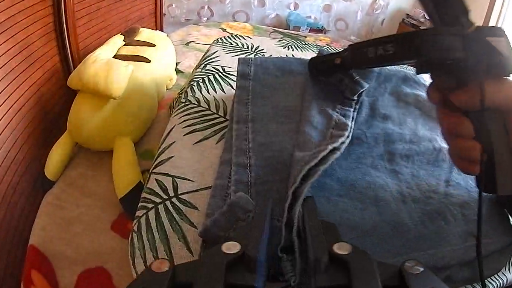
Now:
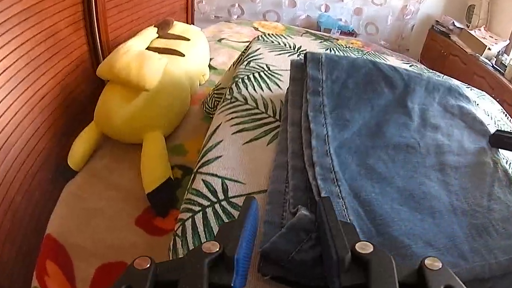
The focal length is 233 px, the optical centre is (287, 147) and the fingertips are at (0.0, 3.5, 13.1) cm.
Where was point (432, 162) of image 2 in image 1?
[380, 152]
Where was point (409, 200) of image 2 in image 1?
[350, 191]
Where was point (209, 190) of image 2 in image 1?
[161, 188]
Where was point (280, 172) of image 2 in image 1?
[224, 168]
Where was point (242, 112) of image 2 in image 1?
[194, 114]
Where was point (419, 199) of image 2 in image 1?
[362, 189]
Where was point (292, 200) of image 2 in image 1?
[233, 193]
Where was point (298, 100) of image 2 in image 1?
[244, 99]
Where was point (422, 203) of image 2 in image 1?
[364, 193]
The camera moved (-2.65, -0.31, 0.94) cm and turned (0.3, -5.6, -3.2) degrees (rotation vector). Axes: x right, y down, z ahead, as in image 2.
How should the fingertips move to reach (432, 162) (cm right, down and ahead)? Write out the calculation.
Same point in image 1: (380, 152)
Lens distortion: too large to triangulate
Depth by eye: about 16.9 cm
Right of the camera: about 12.2 cm
Down from the camera: about 1.3 cm
From the fingertips = (right, down, depth) - fingertips = (12.2, 1.3, 16.9) - (0.0, 3.5, 13.1) = (12.2, -2.2, 3.8) cm
Between the fingers? no
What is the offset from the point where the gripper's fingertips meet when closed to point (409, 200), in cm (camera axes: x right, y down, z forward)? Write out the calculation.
Same point in image 1: (350, 191)
Lens distortion: too large to triangulate
Depth by eye: about 14.3 cm
Right of the camera: about 8.5 cm
Down from the camera: about 3.7 cm
From the fingertips = (right, down, depth) - fingertips = (8.5, 3.7, 14.3) - (0.0, 3.5, 13.1) = (8.5, 0.2, 1.2) cm
Between the fingers? no
